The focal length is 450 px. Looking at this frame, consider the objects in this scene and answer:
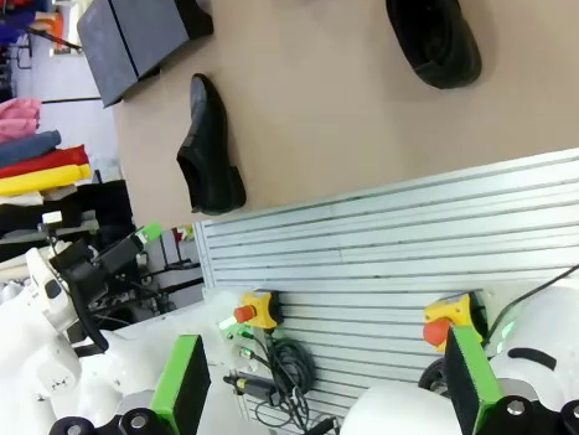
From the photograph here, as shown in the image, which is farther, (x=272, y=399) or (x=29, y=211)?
(x=29, y=211)

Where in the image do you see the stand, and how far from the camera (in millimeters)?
[139, 17], 835 millimeters

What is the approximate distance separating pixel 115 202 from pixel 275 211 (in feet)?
4.889

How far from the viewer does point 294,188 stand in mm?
735

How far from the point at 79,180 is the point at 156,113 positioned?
1.191 m

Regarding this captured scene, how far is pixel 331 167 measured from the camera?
66.8 cm

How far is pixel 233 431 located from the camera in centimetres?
122.7

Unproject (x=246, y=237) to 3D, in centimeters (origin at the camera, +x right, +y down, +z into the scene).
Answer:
(-10.5, 4.8, 108.2)

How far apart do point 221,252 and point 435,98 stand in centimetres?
78.1

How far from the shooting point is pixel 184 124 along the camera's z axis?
933mm

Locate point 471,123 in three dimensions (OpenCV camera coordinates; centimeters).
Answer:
(21.5, -11.2, 49.7)

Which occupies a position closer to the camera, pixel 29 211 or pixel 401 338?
pixel 401 338

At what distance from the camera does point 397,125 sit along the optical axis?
573 mm

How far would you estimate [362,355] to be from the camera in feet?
2.898

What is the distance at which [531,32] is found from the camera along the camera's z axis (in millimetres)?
419

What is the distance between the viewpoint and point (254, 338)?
107.3 centimetres

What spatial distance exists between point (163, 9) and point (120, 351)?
2.275 ft

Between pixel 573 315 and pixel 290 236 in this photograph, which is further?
pixel 290 236
